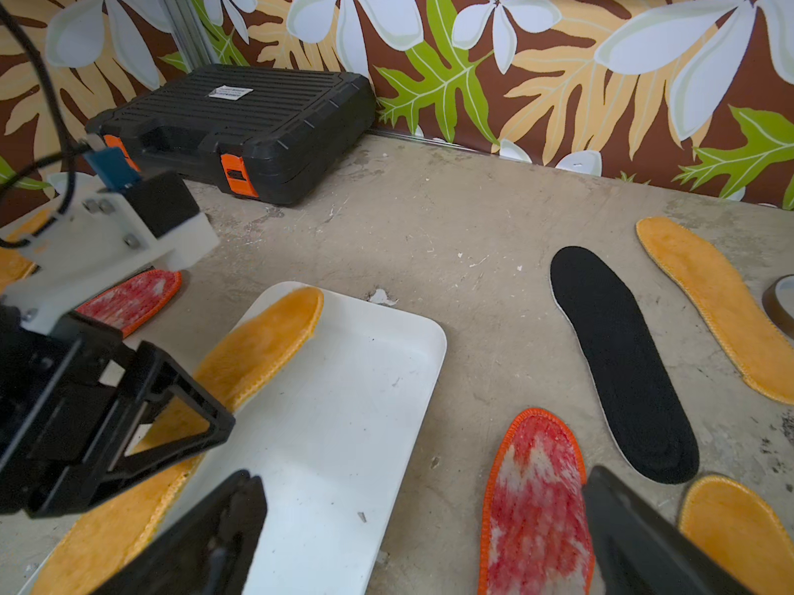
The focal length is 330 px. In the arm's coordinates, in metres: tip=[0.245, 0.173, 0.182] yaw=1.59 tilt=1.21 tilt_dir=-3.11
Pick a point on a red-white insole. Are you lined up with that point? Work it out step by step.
Red-white insole: pixel (536, 514)
Where the gripper would land if lowered straight down: (428, 568)
Error right in the image ≈ 0.076 m
Error up in the image ≈ 0.028 m
Image right, in the arm's axes = (cos(yaw), sin(yaw)) = (cos(1.59), sin(1.59)) = (-0.019, 1.000)
Image up, in the arm's axes = (-sin(yaw), cos(yaw)) = (-1.000, -0.019)
Move = error right × image right + error up × image up = 0.076 × (-0.019, 1.000) + 0.028 × (-1.000, -0.019) = (-0.029, 0.075) m
Goal = tip + move = (0.245, 0.173) + (-0.029, 0.075) = (0.216, 0.248) m
Distance to move = √((-0.029)² + 0.075²) = 0.080 m
Lined up (within 0.02 m)? 0.080 ≥ 0.02, so no
